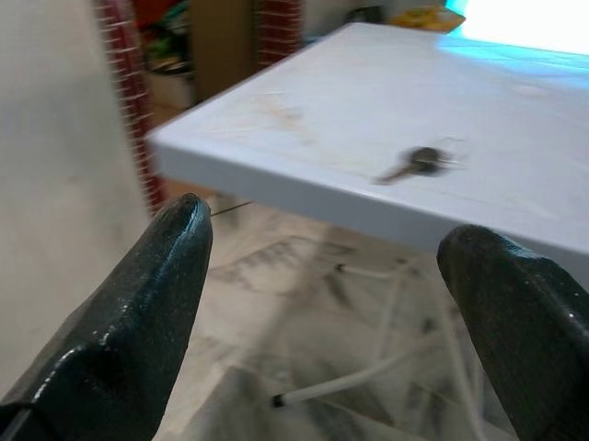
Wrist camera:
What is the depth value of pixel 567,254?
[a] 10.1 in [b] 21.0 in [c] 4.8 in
a
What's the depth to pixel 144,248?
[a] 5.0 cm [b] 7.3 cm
b
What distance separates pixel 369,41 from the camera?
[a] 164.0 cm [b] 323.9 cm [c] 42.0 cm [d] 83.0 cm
d
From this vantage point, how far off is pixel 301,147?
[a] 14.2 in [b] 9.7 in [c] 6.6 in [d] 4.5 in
a
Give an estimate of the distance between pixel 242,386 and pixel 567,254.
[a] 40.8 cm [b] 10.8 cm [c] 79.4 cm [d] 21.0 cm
c
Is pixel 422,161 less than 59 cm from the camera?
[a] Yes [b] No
a
